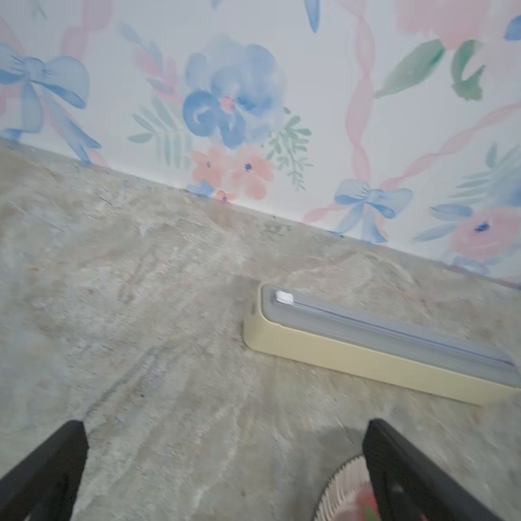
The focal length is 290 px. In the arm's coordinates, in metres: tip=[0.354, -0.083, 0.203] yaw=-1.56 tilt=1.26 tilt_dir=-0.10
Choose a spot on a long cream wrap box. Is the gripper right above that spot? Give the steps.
Long cream wrap box: pixel (380, 345)
Where the gripper would land: (154, 511)
Error right in the picture ≈ 0.219 m
Error up in the picture ≈ 0.136 m
Picture right, in the arm's axes = (cos(yaw), sin(yaw)) = (cos(-1.56), sin(-1.56)) = (0.011, -1.000)
Picture up, in the arm's axes = (-sin(yaw), cos(yaw)) = (1.000, 0.011)
Move = error right × picture right + error up × picture up = 0.219 × (0.011, -1.000) + 0.136 × (1.000, 0.011) = (0.138, -0.218) m
Target = tip + move = (0.354, -0.083) + (0.138, -0.218) = (0.492, -0.301) m
Length of the move = √(0.138² + (-0.218)²) = 0.258 m
Lined up (within 0.02 m)? 0.258 ≥ 0.02, so no
